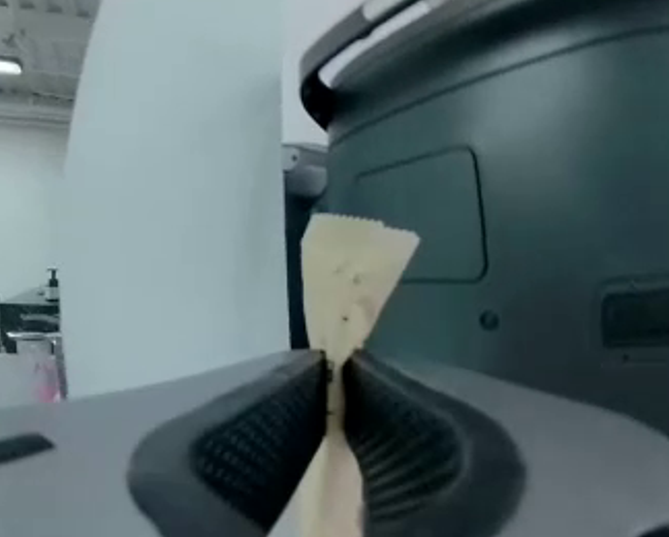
Need depth of the surface at (515,354) from the camera. I need it in m. Leave out the unit.

0.240

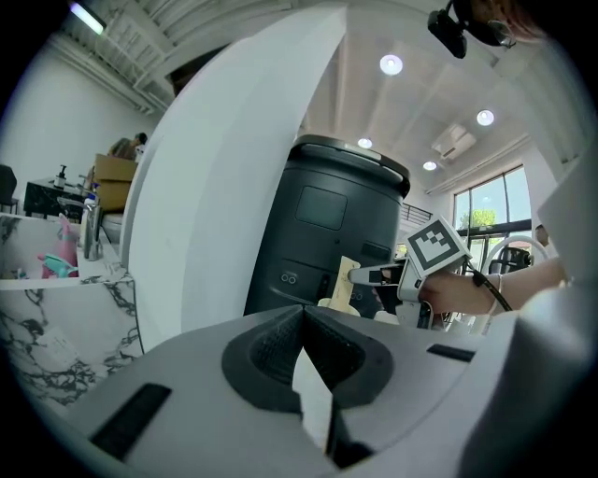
Need depth of the surface at (353,140) from the camera. I need it in m. Leave out the unit.

4.935

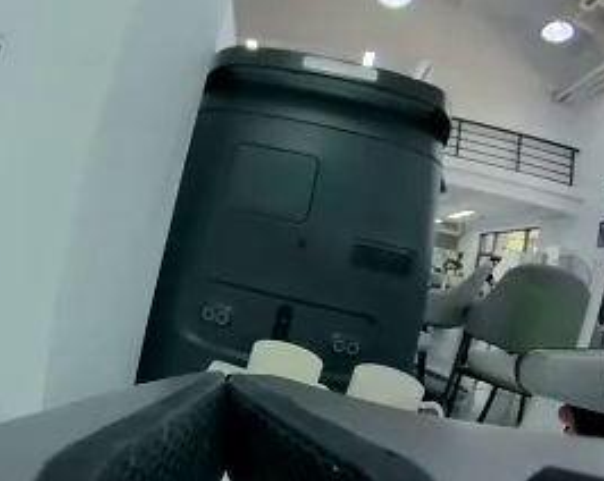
Need depth of the surface at (393,114) from the camera. I need it in m. Leave out the unit.

0.617

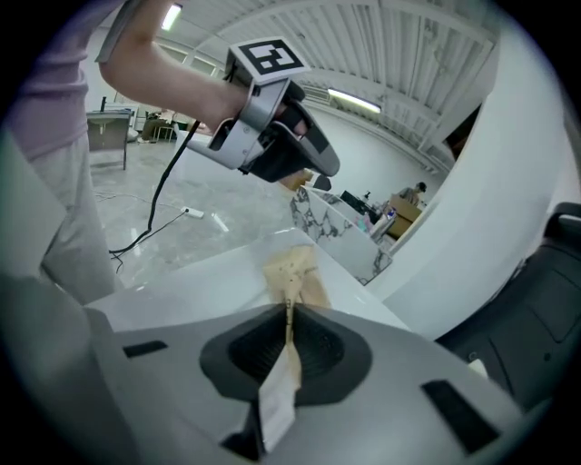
Need depth of the surface at (259,246) from the camera. I need it in m. Leave out the unit.

0.171

